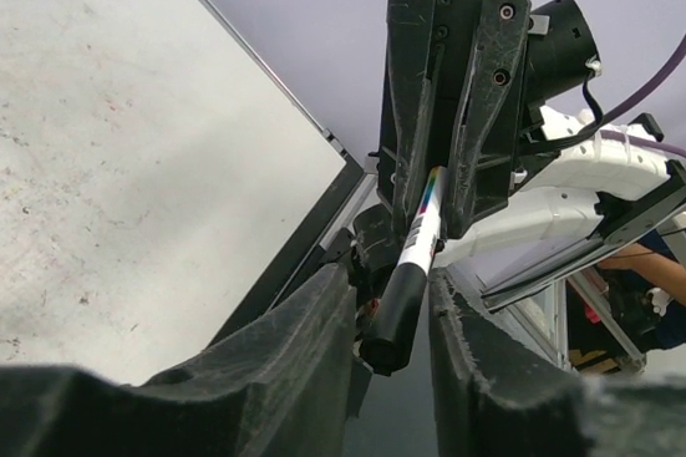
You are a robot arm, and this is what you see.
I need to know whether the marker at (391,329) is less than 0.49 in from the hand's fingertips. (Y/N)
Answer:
N.
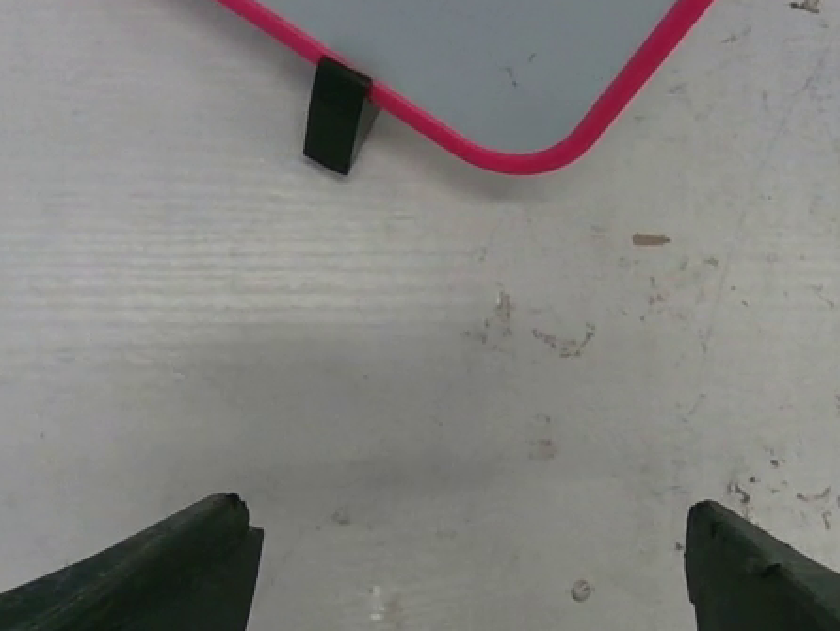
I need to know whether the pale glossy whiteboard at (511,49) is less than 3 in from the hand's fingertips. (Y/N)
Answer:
N.
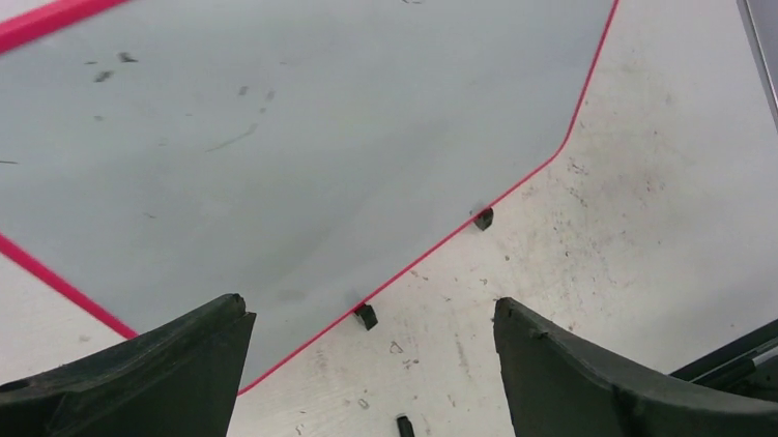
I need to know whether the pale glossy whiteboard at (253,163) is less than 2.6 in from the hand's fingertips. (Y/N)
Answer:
N.
